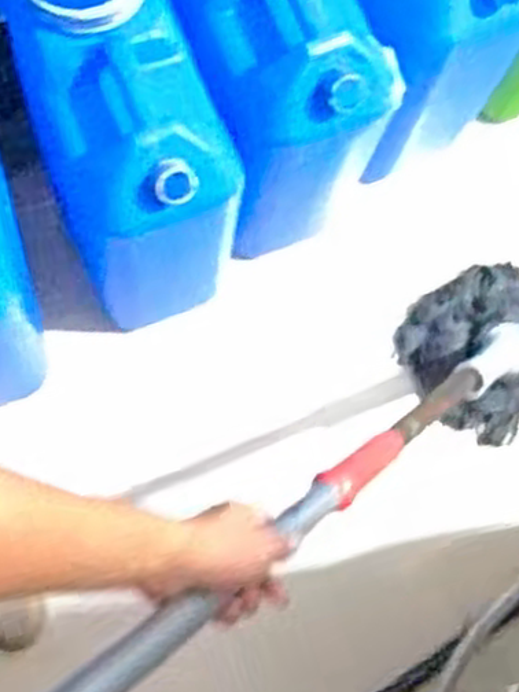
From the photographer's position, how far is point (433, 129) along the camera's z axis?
4.070 feet

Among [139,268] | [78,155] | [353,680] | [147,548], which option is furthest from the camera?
[353,680]

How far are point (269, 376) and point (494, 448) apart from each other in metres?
0.295

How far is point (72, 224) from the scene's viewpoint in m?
0.983

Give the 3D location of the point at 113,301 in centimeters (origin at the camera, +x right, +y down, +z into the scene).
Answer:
(-17.2, -5.2, 114.5)

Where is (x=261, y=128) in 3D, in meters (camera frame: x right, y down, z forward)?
(0.000, -0.221, 1.018)

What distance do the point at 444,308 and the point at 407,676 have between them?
0.453 meters

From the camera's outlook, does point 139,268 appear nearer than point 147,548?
No

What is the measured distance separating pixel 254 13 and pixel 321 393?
48.1 cm

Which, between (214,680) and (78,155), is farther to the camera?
(214,680)

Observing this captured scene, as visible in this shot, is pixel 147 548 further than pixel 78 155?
No

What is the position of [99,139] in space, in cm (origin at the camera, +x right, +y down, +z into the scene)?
(-15.4, -19.8, 94.3)

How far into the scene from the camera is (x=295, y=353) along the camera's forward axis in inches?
50.34

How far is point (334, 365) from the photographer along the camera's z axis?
1.283m

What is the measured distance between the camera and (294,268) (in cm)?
130.6

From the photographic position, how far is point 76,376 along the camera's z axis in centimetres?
125.1

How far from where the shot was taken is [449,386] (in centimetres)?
103.8

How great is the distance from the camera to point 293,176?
1.107 m

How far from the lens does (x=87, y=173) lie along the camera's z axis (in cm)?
95.4

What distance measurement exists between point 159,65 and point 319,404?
490mm

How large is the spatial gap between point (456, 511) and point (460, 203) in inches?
15.88

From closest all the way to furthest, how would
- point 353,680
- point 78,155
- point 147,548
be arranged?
point 147,548 → point 78,155 → point 353,680

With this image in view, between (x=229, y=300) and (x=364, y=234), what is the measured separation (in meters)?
0.203
